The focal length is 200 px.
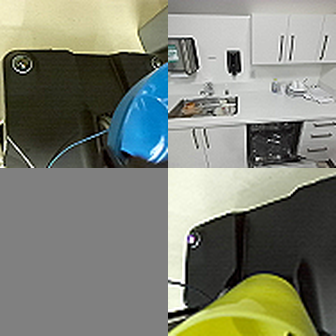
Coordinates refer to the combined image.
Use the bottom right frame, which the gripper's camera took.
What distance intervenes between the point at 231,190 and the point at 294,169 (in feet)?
1.123

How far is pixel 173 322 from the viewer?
0.263 m

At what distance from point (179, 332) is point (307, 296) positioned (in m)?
0.342

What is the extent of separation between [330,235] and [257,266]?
0.233 metres

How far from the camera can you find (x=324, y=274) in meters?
0.419

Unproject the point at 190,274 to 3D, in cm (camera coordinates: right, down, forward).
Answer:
(-20.5, 7.7, 69.3)

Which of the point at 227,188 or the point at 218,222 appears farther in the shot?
the point at 227,188

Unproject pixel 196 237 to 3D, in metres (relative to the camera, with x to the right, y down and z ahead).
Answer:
(-0.185, -0.049, 0.694)

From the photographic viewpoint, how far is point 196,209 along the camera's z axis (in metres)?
1.145

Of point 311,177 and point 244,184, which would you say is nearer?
point 311,177

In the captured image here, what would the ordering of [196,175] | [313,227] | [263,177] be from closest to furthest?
[313,227]
[263,177]
[196,175]

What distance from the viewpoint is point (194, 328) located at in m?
0.137

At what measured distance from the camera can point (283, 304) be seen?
13.1cm

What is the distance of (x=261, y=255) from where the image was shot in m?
0.576

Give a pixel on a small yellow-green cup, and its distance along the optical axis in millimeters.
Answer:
(253,313), 107 millimeters

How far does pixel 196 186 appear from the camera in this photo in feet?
3.786

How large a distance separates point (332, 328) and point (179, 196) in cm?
115.0

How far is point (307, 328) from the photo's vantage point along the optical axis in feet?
0.355
